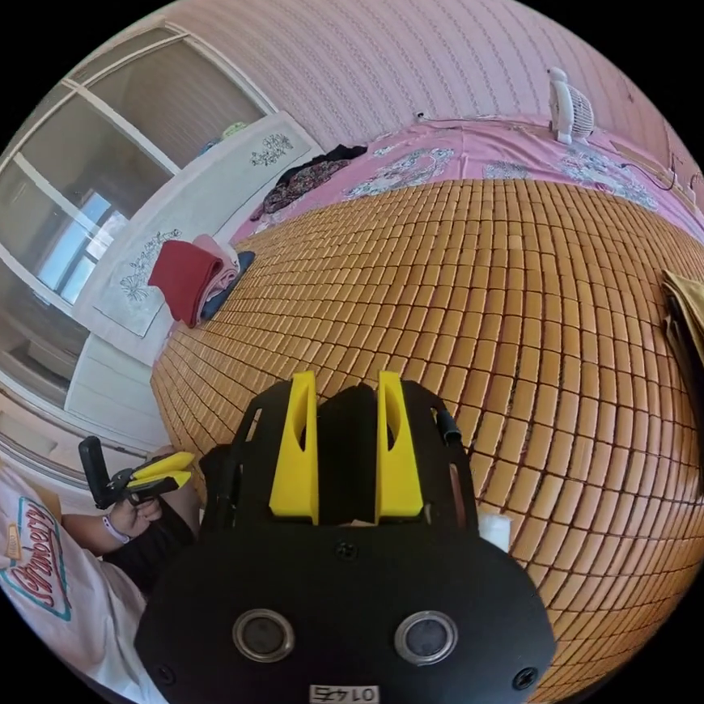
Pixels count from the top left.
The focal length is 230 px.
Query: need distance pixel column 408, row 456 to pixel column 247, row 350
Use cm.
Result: 38.9
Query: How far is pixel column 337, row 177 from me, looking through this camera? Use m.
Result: 0.740
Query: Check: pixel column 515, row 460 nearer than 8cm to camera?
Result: no
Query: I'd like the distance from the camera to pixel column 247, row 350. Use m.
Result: 0.392
